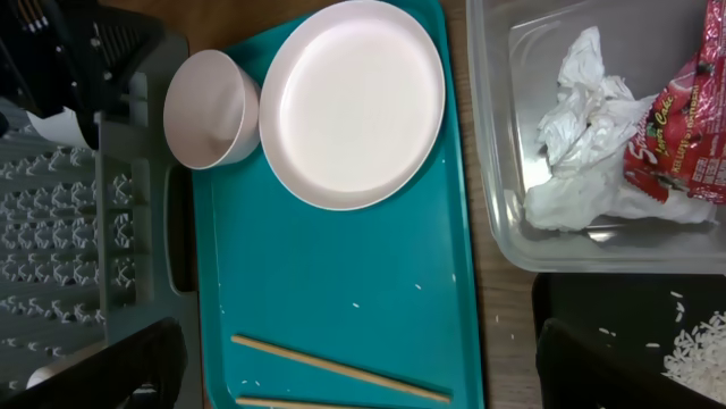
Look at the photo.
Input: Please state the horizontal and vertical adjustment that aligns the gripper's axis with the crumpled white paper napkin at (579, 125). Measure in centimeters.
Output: 12.7 centimeters to the right, 2.3 centimeters up.
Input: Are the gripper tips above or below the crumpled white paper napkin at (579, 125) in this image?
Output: Below.
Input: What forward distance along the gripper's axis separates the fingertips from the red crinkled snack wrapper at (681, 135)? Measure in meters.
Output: 0.134 meters.
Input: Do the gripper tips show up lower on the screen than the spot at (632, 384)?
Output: No.
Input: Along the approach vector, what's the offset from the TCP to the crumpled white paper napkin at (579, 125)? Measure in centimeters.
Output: 14.3 centimeters.
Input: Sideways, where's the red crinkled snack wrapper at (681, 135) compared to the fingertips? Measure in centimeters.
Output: 18.1 centimeters to the right.
